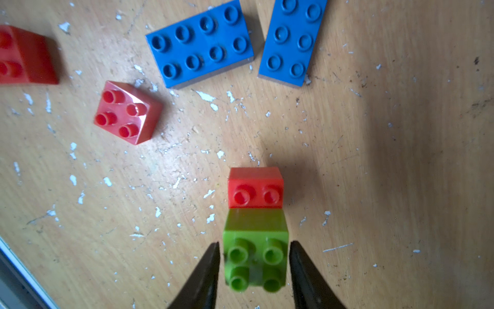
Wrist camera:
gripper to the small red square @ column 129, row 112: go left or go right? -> Left
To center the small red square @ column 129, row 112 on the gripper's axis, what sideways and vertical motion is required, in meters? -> Left: 0.083 m / up: 0.059 m
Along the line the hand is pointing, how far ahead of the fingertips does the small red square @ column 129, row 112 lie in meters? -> About 0.054 m
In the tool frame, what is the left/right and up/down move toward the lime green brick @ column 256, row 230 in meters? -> Right: 0.003 m / up: 0.022 m
